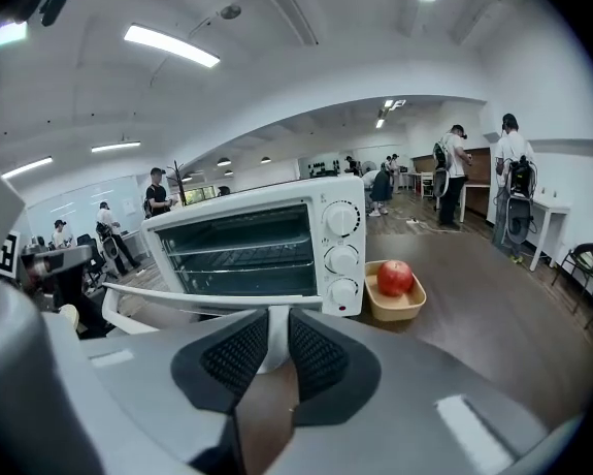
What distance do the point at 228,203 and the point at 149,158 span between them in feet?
19.682

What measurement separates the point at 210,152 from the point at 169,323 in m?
4.221

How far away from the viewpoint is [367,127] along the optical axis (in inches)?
161.01

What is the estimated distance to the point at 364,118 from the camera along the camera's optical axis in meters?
4.004

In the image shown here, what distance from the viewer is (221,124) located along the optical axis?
2745 mm

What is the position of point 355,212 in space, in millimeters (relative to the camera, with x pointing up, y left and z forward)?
(35, -83, 212)

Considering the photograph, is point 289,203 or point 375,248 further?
point 375,248

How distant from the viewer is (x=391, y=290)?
0.311 m

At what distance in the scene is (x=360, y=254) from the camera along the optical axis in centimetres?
23.9

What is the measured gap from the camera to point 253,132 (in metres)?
2.733

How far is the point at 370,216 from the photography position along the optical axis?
355.0cm

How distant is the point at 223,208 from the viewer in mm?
214

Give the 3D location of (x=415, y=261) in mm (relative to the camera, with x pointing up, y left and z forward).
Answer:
(-81, -393, 450)

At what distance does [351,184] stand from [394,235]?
58.6 centimetres

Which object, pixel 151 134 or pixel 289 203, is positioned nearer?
pixel 289 203

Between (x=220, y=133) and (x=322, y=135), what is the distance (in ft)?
10.051

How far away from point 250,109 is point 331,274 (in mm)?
3506

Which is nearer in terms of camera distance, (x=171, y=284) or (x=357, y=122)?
(x=171, y=284)

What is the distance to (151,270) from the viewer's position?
2339 mm

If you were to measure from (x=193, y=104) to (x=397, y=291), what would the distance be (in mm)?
5061

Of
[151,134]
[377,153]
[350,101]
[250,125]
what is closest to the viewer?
[350,101]

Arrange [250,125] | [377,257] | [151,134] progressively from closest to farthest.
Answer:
[377,257] < [250,125] < [151,134]

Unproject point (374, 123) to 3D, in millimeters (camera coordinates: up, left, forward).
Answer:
(3557, -2546, 3990)
